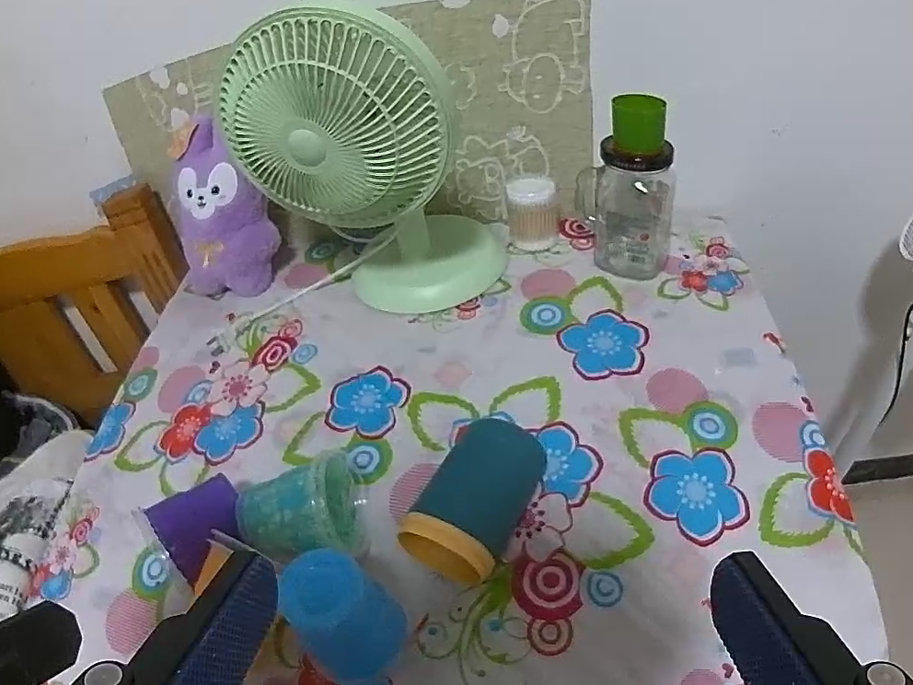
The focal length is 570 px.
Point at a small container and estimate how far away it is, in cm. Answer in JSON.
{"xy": [530, 196], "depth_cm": 58.2}
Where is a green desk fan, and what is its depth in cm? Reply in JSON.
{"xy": [336, 113], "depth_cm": 37.2}
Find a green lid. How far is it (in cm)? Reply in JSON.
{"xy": [637, 117], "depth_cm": 45.7}
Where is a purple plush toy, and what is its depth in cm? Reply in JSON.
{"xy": [228, 238], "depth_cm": 58.5}
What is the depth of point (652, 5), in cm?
47.9
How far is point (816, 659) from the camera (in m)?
0.072
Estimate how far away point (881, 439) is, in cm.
106.1
